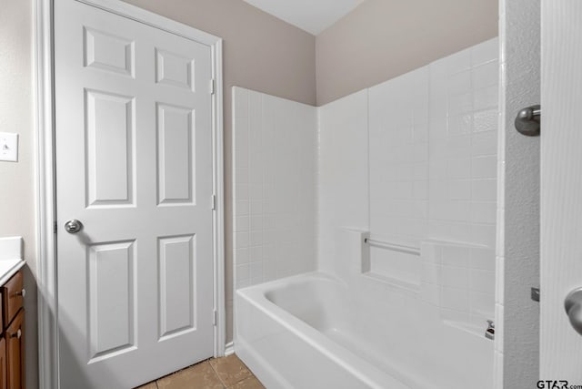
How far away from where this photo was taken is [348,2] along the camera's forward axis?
1.92 metres

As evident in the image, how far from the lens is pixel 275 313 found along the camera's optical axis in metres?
1.43

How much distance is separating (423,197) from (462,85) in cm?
63

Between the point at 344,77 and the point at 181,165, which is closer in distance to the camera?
the point at 181,165

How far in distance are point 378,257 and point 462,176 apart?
0.75m

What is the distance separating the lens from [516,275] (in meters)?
0.54

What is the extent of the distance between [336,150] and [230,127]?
33.4 inches

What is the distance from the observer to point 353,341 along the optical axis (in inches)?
69.6

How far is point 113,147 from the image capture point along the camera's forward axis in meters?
1.41

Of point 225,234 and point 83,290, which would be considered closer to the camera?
point 83,290

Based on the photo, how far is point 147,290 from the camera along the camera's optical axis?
59.4 inches

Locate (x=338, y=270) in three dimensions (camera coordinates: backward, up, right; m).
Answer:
(-2.06, -0.59, 0.38)

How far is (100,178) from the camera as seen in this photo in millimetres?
1379

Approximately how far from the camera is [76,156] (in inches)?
51.9

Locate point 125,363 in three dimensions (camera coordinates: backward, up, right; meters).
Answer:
(-1.44, -0.93, -0.91)

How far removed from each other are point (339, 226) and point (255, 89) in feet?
4.03

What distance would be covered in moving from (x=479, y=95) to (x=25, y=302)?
94.8 inches

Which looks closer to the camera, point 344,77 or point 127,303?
point 127,303

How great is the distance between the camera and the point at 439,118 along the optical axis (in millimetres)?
1488

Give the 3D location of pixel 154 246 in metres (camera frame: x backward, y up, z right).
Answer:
(-1.54, -0.30, -0.80)

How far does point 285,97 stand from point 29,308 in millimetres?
1979
